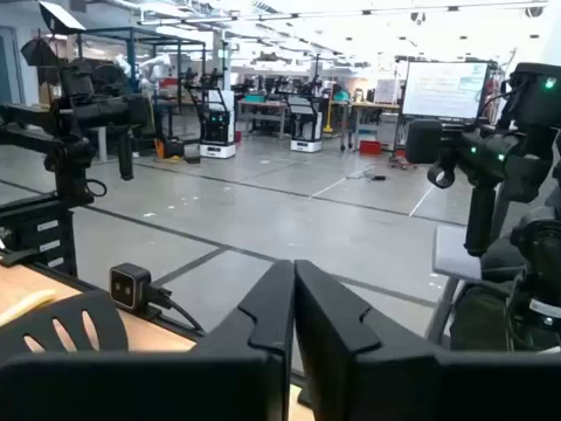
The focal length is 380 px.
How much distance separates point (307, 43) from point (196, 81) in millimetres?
1498

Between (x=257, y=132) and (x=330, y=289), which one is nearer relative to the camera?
(x=330, y=289)

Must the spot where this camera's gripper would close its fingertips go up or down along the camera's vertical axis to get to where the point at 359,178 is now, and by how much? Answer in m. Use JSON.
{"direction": "up", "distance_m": 0.426}

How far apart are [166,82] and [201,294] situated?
344.4 cm

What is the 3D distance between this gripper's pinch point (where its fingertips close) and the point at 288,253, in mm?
2607

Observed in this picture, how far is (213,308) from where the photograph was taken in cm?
197.2

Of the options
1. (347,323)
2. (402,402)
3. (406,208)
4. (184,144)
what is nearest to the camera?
(402,402)

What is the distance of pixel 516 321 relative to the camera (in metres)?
0.483

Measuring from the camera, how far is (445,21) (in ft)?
13.758

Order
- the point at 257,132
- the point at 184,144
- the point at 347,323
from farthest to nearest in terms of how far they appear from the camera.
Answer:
the point at 257,132, the point at 184,144, the point at 347,323

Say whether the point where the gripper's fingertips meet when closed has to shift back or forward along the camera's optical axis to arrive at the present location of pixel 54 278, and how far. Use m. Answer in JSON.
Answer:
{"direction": "forward", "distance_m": 0.418}

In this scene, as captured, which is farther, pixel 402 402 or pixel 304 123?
pixel 304 123

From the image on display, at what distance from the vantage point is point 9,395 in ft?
0.111

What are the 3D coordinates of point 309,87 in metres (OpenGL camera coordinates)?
(0.369, 1.629, -5.042)

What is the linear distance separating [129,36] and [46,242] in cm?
439.0

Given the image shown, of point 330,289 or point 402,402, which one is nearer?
point 402,402

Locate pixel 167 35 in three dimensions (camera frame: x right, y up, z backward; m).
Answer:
(-1.393, 2.149, -4.578)

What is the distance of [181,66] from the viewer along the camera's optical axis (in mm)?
4634

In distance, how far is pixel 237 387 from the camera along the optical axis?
0.113 ft

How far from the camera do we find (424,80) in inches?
82.01

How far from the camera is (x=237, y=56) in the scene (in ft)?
16.175

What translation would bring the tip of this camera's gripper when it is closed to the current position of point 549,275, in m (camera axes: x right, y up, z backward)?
(0.301, -0.054, -0.332)

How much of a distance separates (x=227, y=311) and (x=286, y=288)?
1.961 metres

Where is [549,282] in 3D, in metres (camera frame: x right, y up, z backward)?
(0.306, -0.082, -0.445)

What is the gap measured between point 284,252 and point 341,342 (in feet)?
8.755

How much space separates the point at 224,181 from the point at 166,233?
5.137ft

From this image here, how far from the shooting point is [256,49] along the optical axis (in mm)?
4915
